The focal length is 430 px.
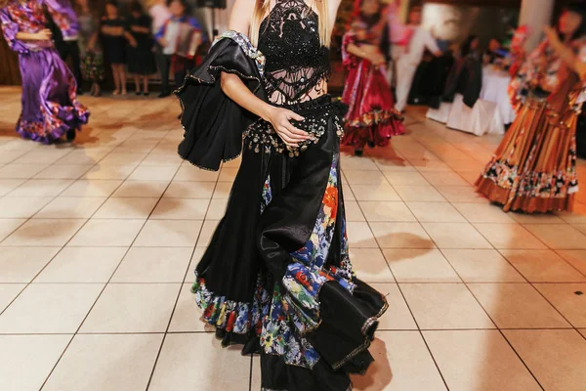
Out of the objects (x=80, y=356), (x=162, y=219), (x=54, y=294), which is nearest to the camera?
(x=80, y=356)

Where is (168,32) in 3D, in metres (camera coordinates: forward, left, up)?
(5.86, 1.71, 2.23)

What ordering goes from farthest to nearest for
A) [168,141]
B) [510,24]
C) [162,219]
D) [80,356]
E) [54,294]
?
[510,24] → [168,141] → [162,219] → [54,294] → [80,356]

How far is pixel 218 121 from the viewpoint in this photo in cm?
158

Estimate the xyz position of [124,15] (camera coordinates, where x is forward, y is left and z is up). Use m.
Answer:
(8.41, 3.31, 3.54)

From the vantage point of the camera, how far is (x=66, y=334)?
2.01 meters

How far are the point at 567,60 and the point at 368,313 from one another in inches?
105

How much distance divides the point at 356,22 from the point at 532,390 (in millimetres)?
3845

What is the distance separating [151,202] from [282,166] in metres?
2.17

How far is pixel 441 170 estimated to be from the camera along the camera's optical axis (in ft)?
15.2

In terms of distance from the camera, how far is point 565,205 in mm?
3621

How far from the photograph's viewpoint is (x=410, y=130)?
653cm

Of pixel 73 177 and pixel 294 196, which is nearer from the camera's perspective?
pixel 294 196

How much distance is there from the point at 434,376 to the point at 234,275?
0.97 metres

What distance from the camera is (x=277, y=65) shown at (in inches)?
58.6

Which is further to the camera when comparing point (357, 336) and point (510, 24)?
point (510, 24)

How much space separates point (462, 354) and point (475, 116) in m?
5.12

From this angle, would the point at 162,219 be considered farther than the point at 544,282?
Yes

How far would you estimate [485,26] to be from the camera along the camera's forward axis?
29.3 feet

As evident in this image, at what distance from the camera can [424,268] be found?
8.75ft

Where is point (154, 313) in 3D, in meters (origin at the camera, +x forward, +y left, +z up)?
(2.17, 0.70, -0.60)

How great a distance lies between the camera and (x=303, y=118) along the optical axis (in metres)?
1.41

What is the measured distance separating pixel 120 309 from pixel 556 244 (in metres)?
2.93
